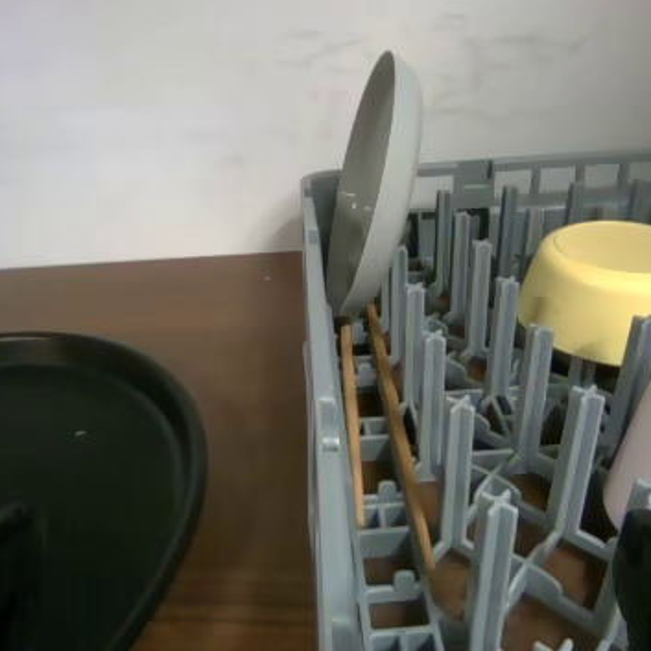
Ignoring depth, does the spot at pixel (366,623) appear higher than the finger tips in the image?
No.

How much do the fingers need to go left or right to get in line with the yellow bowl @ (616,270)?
For the yellow bowl @ (616,270): 15.9cm right.

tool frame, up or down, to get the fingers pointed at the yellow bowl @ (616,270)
It's down in the gripper's frame.

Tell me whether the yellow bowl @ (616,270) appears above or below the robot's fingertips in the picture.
In the picture, the yellow bowl @ (616,270) is above the robot's fingertips.

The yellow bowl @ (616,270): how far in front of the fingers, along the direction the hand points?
I'd say 24.0cm.

